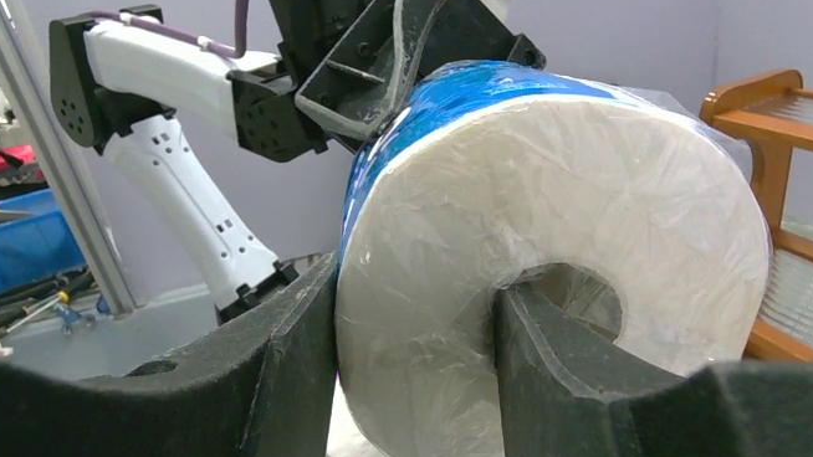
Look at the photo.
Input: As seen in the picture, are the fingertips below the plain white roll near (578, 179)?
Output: Yes.
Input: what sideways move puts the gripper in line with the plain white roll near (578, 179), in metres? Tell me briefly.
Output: About 0.036 m right, I think.
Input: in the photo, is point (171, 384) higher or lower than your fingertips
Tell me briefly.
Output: In the photo, point (171, 384) appears lower than the fingertips.
